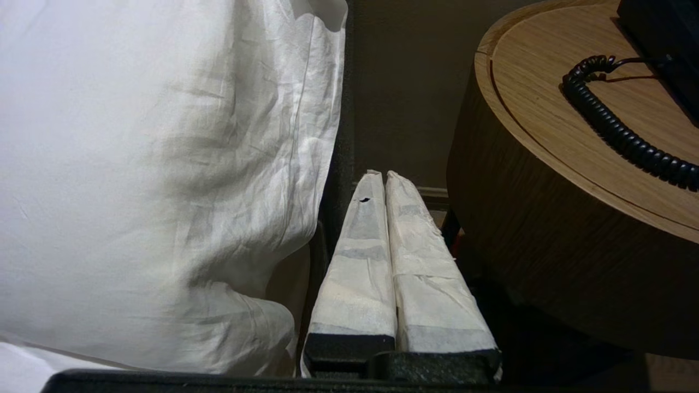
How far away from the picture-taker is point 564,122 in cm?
31.5

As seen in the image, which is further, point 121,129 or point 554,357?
point 554,357

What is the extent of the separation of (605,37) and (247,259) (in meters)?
0.441

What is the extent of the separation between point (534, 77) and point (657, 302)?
224 millimetres

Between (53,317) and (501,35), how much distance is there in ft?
1.506

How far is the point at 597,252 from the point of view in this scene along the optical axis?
0.914 feet

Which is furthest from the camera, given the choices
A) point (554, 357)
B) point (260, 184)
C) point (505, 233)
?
point (554, 357)

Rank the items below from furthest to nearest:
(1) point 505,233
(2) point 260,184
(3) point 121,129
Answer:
(1) point 505,233 → (2) point 260,184 → (3) point 121,129

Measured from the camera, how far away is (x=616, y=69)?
0.361 metres

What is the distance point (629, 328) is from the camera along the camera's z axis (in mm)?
315

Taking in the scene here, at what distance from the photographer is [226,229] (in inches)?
8.65

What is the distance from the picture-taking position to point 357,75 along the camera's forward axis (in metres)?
0.683

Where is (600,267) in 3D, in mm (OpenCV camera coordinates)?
(195, 51, 285)

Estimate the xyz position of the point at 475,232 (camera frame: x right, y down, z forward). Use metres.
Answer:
(0.131, 0.033, 0.392)

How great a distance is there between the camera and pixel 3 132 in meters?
0.187

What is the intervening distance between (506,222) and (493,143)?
0.249 ft

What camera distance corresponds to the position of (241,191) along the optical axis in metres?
0.241

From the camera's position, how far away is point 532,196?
0.300 m

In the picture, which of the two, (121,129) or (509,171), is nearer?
(121,129)

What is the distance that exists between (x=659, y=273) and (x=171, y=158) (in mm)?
336

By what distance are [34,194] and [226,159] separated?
0.321ft

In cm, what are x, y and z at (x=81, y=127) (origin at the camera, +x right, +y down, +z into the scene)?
(-14.9, -4.1, 19.2)

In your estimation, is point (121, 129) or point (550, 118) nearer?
point (121, 129)
